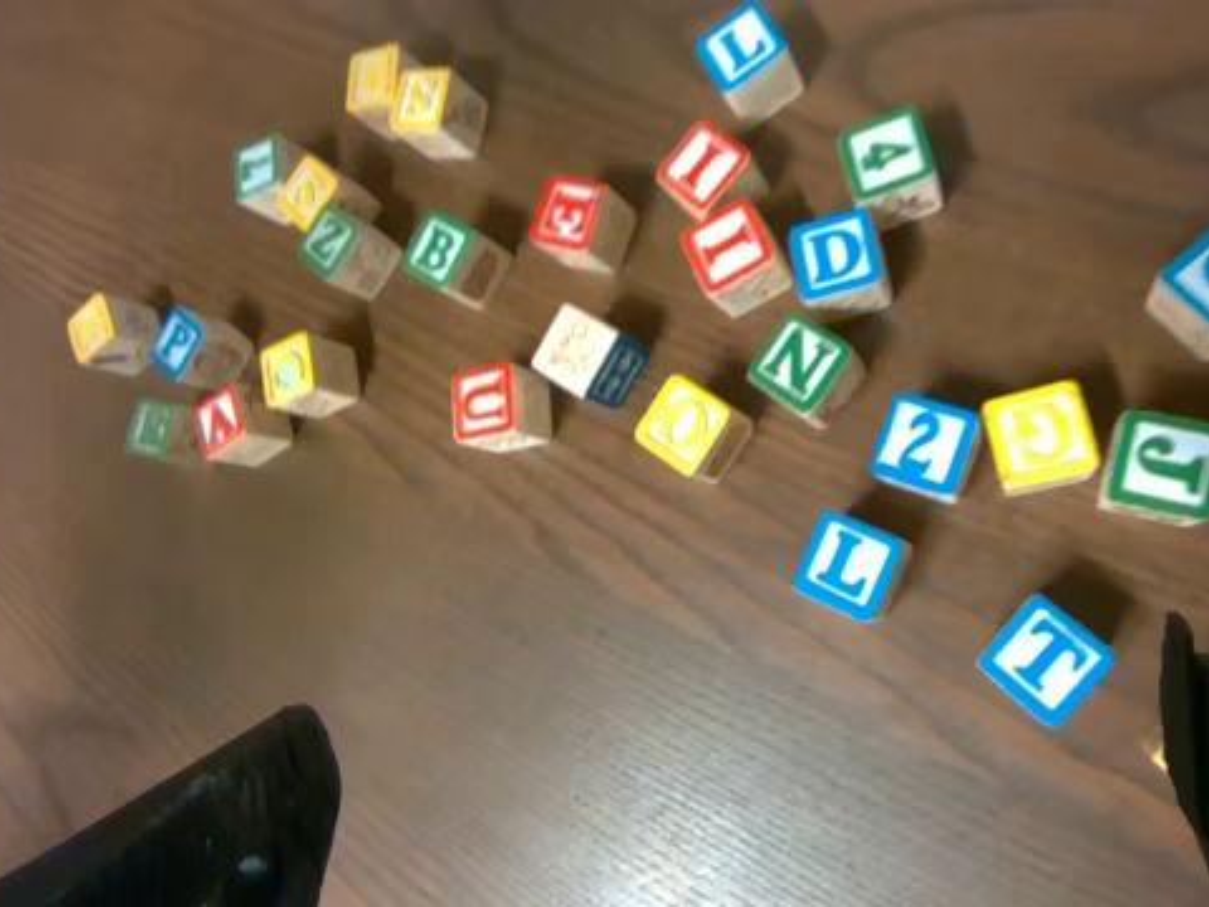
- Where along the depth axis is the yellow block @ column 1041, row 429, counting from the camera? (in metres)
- 0.265 m
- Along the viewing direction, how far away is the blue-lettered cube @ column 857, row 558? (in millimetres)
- 279 mm
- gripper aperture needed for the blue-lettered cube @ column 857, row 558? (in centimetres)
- 3.1 cm
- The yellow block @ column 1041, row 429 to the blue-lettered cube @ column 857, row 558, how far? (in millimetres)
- 73 mm
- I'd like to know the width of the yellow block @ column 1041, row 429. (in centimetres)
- 3.2 cm
